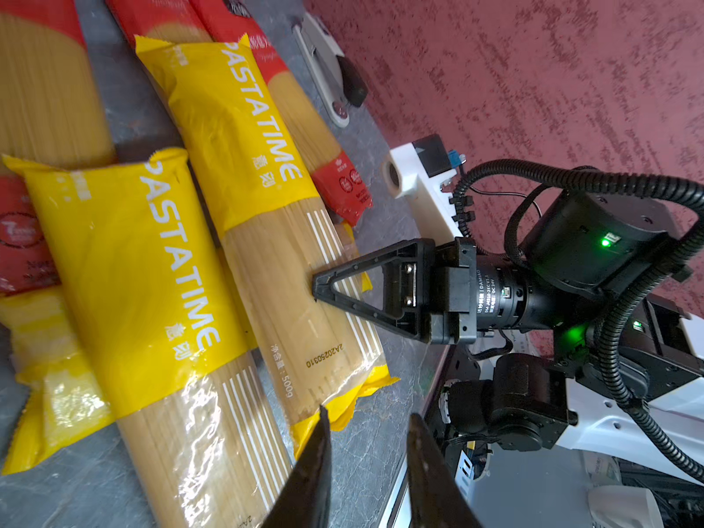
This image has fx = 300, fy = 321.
### At what distance from the camera does the point at column 360, row 388 appear? Reply in plain English.
The point at column 360, row 388 sits 0.211 meters from the camera.

### Guess how far the point at column 423, row 51 is from the lens. Reply in plain English.
The point at column 423, row 51 appears at a camera distance of 0.486 meters.

### What's the z-distance of the point at column 346, row 432 from the camera? Reply in plain English.
The scene depth at the point at column 346, row 432 is 0.306 meters.

